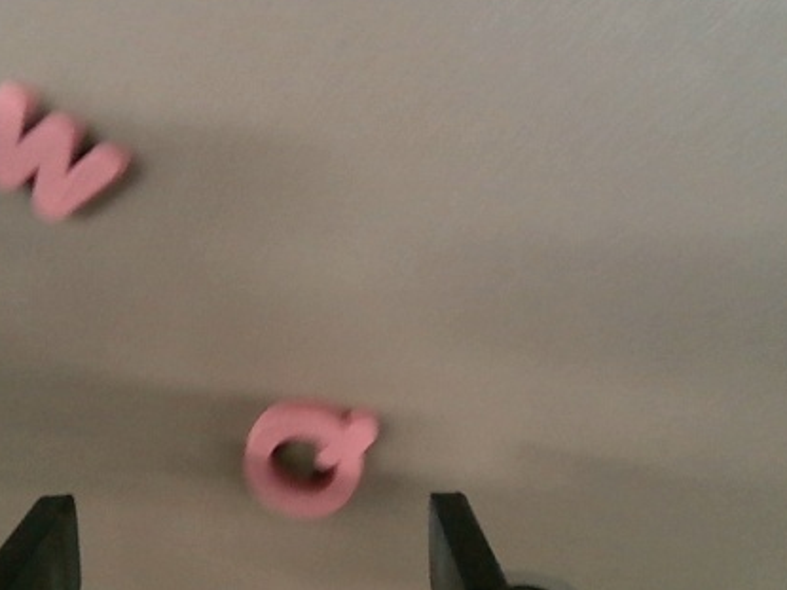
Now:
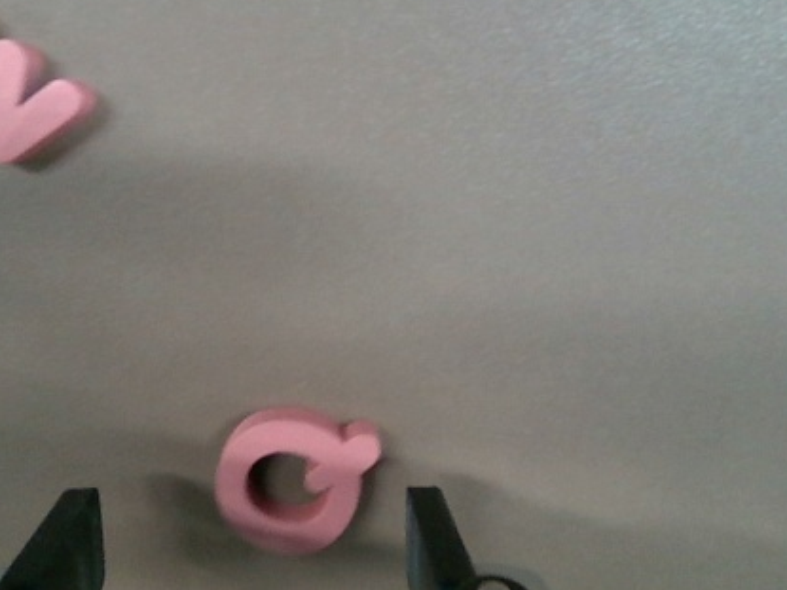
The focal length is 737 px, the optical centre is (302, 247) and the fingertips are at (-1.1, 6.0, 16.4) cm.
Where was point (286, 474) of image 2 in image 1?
[300, 452]
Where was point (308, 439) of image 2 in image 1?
[317, 425]
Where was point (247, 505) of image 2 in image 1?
[269, 481]
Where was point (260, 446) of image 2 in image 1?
[278, 434]
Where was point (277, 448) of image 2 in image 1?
[292, 434]
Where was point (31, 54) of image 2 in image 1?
[77, 123]
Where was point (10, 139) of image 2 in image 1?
[62, 199]
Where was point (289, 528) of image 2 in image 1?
[303, 497]
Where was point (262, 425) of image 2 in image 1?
[278, 416]
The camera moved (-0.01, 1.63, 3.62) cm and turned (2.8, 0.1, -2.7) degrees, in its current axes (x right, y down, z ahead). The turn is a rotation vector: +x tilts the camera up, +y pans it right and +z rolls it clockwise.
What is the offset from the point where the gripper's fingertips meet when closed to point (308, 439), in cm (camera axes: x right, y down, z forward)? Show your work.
Match in image 1: (317, 425)
Lens distortion: small
With the camera's turn undone = (317, 425) rotated by (-2.8, -0.1, 2.7) degrees = (307, 464)
Disparity in y = 464 - 439 = 25 px
Pixels from centre = 464 - 247 = 217 px
Depth = (focal length * move down - pixels from centre * move ahead) / disparity = (737 * 1.63 - 217 * 3.62) / 25 = (1201.31 - 785.54) / 25 = 415.77 / 25 = 16.6 cm
Right of the camera = (x - centre x) * depth / focal length = (308 - 302) * 16.6 / 737 = 0.1 cm
Down from the camera = (y - centre y) * depth / focal length = (439 - 247) * 16.6 / 737 = 4.3 cm
From the fingertips = (right, down, depth) - fingertips = (0.1, 4.3, 16.6) - (-1.1, 6.0, 16.4) = (1.2, -1.7, 0.2) cm
Between the fingers? maybe
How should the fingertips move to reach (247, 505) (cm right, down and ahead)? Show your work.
Match in image 1: (269, 481)
Lens distortion: small
With the camera's turn undone = (269, 481) rotated by (-2.8, -0.1, 2.7) degrees = (255, 519)
Disparity in y = 519 - 505 = 14 px
Pixels from centre = 519 - 247 = 272 px
Depth = (focal length * move down - pixels from centre * move ahead) / disparity = (737 * 1.63 - 272 * 3.62) / 14 = (1201.31 - 984.64) / 14 = 216.67 / 14 = 15.5 cm
Right of the camera = (x - centre x) * depth / focal length = (247 - 302) * 15.5 / 737 = -1.2 cm
Down from the camera = (y - centre y) * depth / focal length = (505 - 247) * 15.5 / 737 = 5.4 cm
From the fingertips = (right, down, depth) - fingertips = (-1.2, 5.4, 15.5) - (-1.1, 6.0, 16.4) = (-0.1, -0.6, -0.9) cm
Between the fingers? yes
